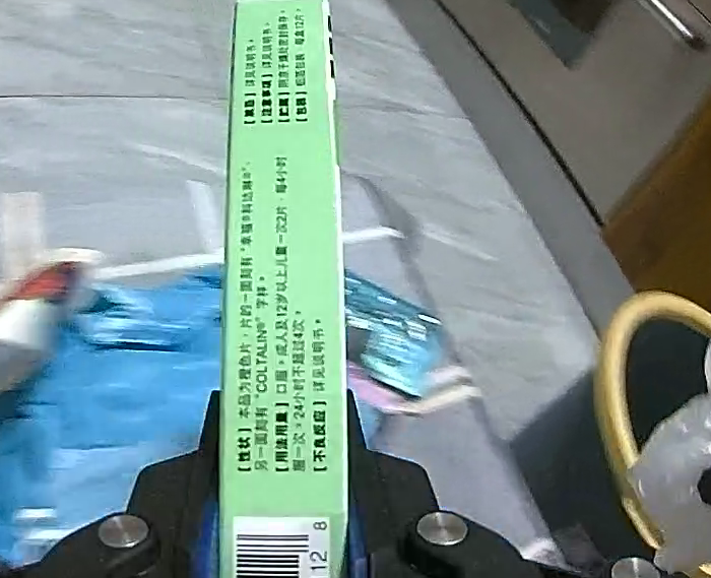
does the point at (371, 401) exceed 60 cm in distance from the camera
no
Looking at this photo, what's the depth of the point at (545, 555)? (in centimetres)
35.5 cm
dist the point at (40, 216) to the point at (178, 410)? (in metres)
0.196 m
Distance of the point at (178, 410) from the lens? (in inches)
9.6 in
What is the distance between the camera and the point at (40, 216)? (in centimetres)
35.8 cm
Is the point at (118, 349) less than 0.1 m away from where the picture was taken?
no
